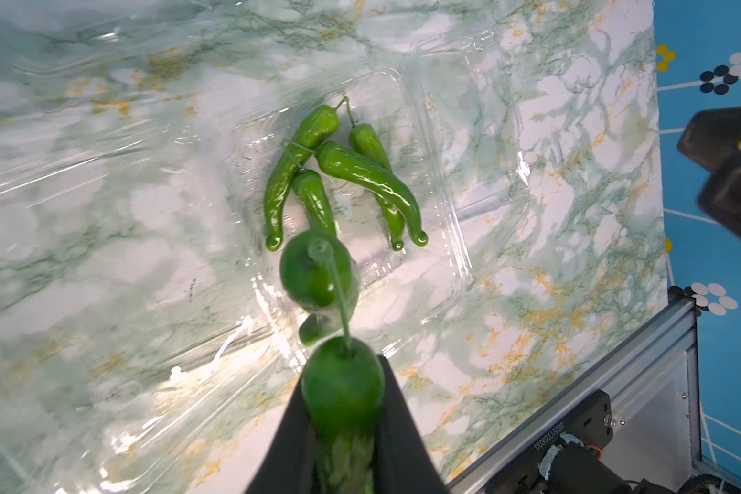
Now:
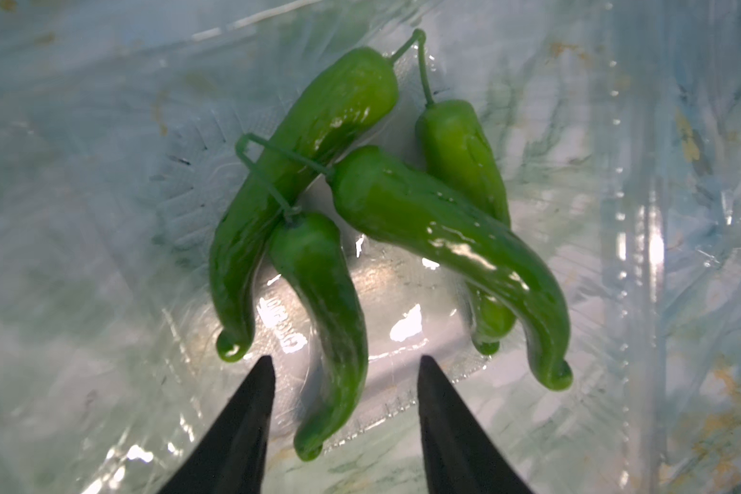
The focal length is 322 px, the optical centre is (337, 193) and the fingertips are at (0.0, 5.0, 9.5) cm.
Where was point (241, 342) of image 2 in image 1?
[279, 240]
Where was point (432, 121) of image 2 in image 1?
[355, 132]
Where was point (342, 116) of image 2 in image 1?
[318, 131]
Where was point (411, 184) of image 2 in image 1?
[348, 153]
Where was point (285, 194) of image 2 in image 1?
[299, 162]
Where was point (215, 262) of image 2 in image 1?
[267, 197]
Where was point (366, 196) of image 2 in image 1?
[331, 159]
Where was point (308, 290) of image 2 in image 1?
[308, 200]
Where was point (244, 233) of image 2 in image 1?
[281, 181]
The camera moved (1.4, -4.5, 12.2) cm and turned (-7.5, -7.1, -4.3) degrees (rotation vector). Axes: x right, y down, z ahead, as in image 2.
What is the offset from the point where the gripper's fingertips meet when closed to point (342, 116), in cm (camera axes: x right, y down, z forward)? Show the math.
Same point in image 1: (318, 131)
Lens distortion: small, but non-square pixels can throw off triangulation
Depth ≈ 9.2 cm
Right of the camera = (x - centre x) × depth / focal length = (342 - 337) × 9.2 / 322 = 0.1 cm
Down from the camera = (y - centre y) × depth / focal length = (116 - 193) × 9.2 / 322 = -2.2 cm
From the fingertips = (right, down, depth) - fingertips = (0.1, -2.2, 9.2) - (0.0, 5.0, 9.5) = (0.1, -7.2, -0.3) cm
Between the fingers? no
